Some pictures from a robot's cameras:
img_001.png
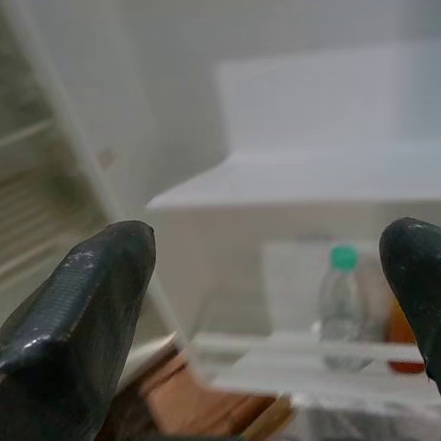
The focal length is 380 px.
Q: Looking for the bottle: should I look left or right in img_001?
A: Right
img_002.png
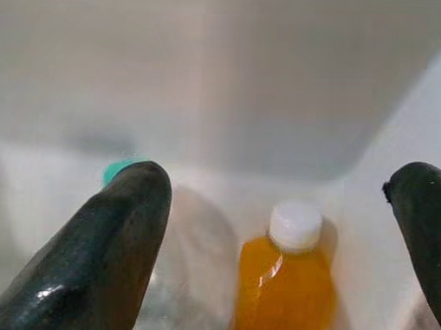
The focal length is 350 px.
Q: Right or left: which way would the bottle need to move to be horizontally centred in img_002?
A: Left
